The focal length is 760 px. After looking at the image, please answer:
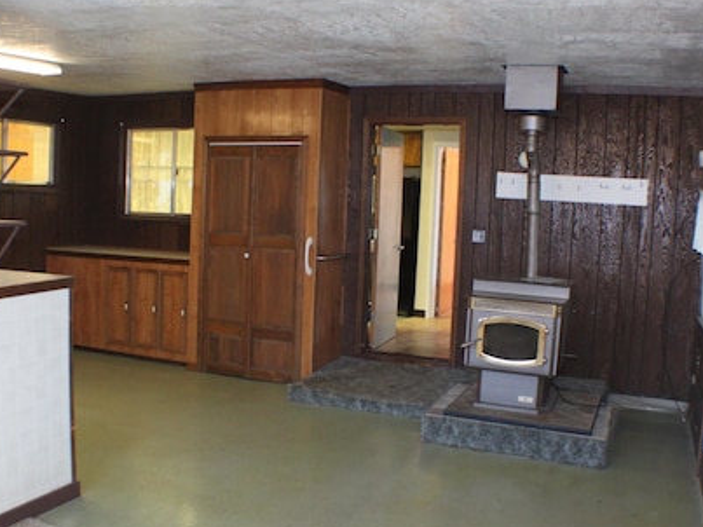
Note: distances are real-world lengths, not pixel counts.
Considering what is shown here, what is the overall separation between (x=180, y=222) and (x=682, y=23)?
15.8ft

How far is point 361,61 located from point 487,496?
2.74m

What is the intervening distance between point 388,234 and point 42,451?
13.0 feet

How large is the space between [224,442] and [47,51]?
2724 millimetres

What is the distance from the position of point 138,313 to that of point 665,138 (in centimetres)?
444

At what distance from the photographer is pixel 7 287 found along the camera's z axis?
3.28 meters

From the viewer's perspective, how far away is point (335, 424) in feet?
16.2

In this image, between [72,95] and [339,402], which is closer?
[339,402]

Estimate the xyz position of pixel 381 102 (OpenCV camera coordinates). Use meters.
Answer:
(0.24, -1.27, 5.97)

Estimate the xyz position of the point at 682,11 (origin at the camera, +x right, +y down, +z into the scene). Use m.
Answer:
(1.42, -1.08, 3.21)

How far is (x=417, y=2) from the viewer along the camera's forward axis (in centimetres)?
327

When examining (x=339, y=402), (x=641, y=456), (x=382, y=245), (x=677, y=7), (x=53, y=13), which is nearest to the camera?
(x=677, y=7)

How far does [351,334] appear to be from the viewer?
6.28m

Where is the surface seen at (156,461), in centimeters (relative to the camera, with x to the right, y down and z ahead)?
(-108, 109, 418)

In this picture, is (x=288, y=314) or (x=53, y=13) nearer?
(x=53, y=13)

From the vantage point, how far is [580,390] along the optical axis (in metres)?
5.31

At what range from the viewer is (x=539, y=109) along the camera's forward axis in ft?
15.6

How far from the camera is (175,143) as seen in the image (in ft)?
23.2

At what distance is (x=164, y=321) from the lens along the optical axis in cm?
640

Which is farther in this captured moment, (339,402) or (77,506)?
(339,402)

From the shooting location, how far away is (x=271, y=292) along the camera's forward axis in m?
5.84

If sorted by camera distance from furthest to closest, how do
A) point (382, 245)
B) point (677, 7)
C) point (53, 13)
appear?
point (382, 245)
point (53, 13)
point (677, 7)

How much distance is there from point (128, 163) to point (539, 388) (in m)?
4.60
